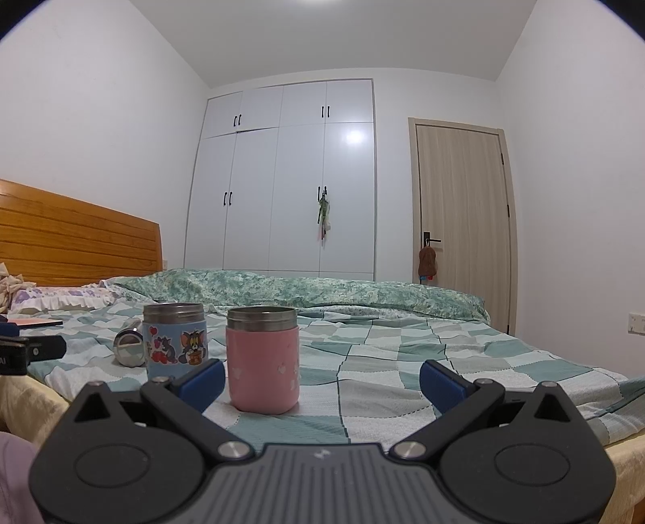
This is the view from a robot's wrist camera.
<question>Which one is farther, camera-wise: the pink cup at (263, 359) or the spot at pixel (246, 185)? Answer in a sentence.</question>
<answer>Looking at the pink cup at (263, 359) and the spot at pixel (246, 185), the one further back is the spot at pixel (246, 185).</answer>
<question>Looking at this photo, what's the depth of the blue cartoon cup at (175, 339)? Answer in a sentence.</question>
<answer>The depth of the blue cartoon cup at (175, 339) is 0.30 meters.</answer>
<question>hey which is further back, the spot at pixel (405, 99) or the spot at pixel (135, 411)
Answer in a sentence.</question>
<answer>Measured from the camera, the farther of the spot at pixel (405, 99) and the spot at pixel (135, 411) is the spot at pixel (405, 99).</answer>
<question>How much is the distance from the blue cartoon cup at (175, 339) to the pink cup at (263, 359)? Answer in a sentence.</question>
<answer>The 3D distance between the blue cartoon cup at (175, 339) and the pink cup at (263, 359) comes to 0.10 meters.</answer>
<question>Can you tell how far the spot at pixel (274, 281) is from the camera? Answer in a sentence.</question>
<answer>The distance between the lens and the spot at pixel (274, 281) is 1.39 meters.</answer>
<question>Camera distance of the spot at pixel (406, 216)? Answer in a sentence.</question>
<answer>The spot at pixel (406, 216) appears at a camera distance of 2.33 meters.</answer>
